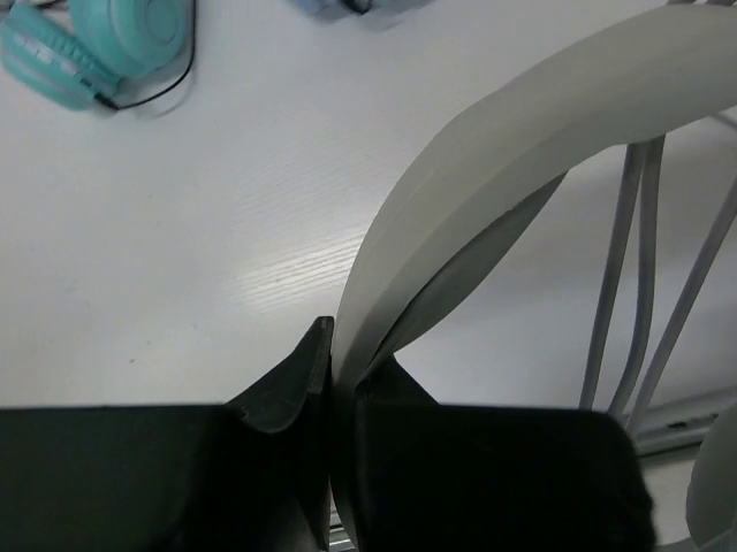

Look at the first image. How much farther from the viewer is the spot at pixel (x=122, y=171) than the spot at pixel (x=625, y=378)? 6.8 cm
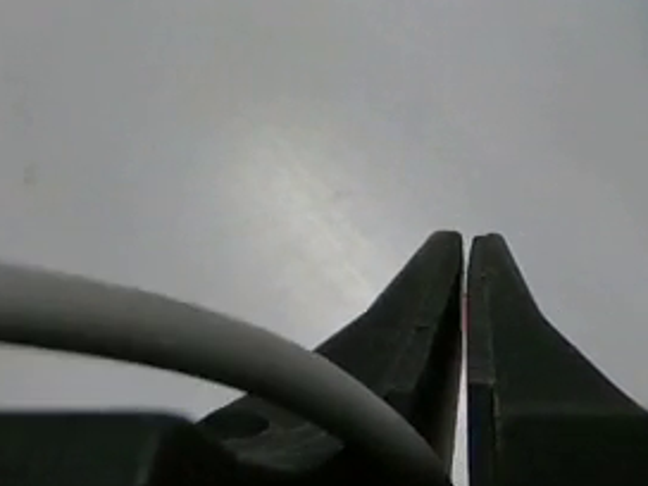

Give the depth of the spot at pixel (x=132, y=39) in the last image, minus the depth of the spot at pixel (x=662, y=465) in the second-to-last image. 13.0 cm
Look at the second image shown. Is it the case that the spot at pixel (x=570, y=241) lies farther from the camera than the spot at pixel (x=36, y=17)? nope
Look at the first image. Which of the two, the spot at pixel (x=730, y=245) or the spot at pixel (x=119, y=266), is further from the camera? the spot at pixel (x=119, y=266)
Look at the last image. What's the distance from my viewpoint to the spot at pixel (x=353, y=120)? 43.2 cm
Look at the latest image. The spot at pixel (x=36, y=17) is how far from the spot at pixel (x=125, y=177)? 10.5 cm
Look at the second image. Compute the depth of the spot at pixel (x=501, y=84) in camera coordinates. 42.4 cm
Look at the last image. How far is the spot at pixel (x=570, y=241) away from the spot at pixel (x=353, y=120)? 11.4 cm
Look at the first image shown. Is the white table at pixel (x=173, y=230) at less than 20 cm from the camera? nope
